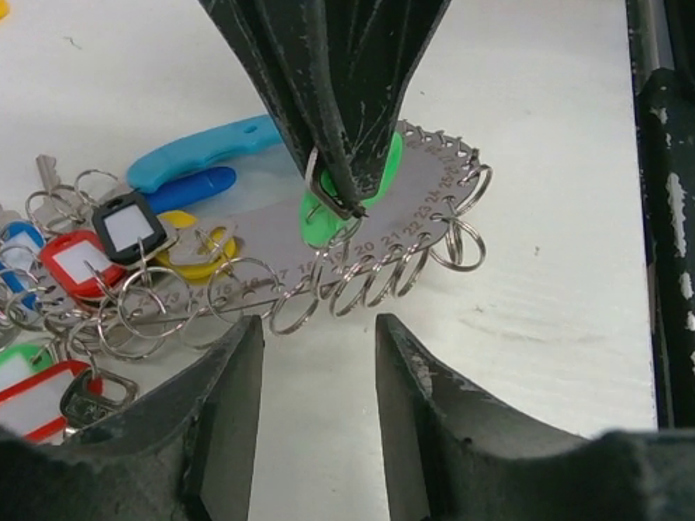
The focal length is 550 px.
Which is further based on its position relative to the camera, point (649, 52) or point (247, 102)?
point (649, 52)

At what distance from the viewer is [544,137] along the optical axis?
0.874 ft

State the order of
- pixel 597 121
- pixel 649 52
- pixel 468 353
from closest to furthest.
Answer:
pixel 468 353, pixel 597 121, pixel 649 52

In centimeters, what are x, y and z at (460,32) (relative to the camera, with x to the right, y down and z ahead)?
(6.4, -13.0, 31.1)

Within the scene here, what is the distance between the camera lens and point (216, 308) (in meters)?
0.169

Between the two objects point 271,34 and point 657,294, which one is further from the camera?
point 657,294

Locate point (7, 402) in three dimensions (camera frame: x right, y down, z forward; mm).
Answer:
(-118, 50, 185)

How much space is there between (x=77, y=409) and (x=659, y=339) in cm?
21.4

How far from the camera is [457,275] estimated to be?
0.222 m

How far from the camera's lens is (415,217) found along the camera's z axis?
0.162 meters

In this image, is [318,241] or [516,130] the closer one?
[318,241]

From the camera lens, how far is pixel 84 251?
7.56 inches

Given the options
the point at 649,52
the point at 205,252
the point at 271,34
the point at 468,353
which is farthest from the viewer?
the point at 649,52

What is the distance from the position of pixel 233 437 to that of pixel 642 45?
32.4 centimetres

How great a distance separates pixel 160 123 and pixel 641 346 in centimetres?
23.3

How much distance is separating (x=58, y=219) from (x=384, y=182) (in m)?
0.158

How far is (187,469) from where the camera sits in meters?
0.063

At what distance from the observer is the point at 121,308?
17.7 centimetres

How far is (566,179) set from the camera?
252 mm

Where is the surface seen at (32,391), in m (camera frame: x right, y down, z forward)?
(-0.111, 0.046, 0.187)

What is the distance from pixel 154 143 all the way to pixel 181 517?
0.747 ft

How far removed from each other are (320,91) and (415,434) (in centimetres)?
6.4

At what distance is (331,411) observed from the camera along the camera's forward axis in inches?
7.48
